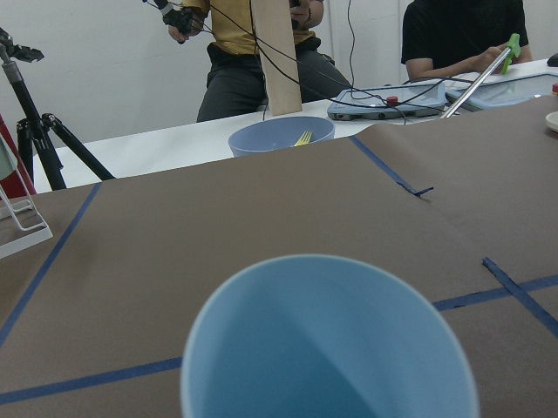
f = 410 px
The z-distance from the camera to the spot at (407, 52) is 62 inches.
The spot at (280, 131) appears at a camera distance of 32 inches.
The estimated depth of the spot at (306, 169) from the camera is 22 inches.
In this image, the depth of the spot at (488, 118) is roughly 25 inches.
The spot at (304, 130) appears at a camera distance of 31 inches.
